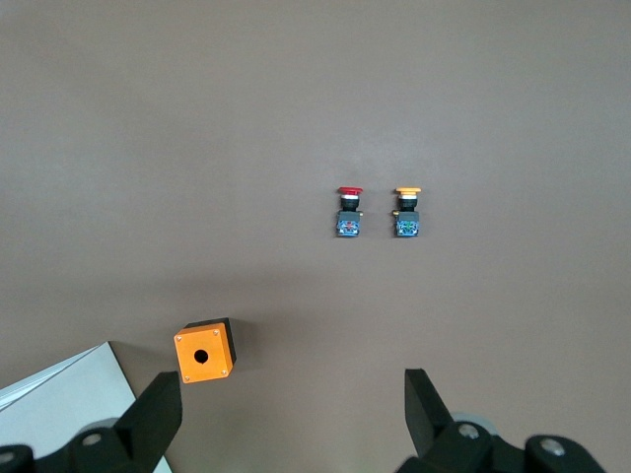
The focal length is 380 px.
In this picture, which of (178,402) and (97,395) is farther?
(97,395)

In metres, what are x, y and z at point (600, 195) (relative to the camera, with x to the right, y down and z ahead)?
(0.464, -0.070, 0.619)

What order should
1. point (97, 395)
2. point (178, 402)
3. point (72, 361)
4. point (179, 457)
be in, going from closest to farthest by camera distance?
point (178, 402), point (97, 395), point (72, 361), point (179, 457)

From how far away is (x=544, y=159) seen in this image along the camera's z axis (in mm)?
615

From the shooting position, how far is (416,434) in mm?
130

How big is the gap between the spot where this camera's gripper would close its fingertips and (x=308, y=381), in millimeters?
519

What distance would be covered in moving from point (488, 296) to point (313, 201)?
332 millimetres

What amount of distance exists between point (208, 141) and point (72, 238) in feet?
0.921

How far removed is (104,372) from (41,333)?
5.88 inches

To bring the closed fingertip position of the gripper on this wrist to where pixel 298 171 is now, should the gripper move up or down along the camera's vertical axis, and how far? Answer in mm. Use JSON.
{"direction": "up", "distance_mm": 167}

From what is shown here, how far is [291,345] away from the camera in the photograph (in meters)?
0.643

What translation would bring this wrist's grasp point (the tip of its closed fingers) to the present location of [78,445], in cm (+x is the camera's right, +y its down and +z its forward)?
(-5.4, -0.4, -6.2)

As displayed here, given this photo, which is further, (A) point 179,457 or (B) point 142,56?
(A) point 179,457

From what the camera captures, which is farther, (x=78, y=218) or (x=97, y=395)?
(x=78, y=218)

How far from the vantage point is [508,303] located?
636mm

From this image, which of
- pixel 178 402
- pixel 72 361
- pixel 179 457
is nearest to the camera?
pixel 178 402

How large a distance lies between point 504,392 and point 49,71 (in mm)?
922

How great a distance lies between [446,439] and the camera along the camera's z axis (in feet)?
0.335

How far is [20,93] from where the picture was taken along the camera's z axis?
0.610 m

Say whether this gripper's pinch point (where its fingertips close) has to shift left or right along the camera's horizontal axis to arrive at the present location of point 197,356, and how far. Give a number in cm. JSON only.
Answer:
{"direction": "left", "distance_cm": 17.4}

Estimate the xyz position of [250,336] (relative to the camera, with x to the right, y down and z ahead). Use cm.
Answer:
(-11.3, 16.6, 64.2)

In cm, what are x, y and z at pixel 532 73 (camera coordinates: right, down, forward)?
(34.3, -26.3, 60.3)

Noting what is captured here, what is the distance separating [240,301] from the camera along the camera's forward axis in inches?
25.09

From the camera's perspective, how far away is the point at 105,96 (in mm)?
610

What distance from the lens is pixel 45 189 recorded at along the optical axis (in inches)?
24.54

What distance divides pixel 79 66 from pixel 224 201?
31.6cm

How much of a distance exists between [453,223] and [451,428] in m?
0.553
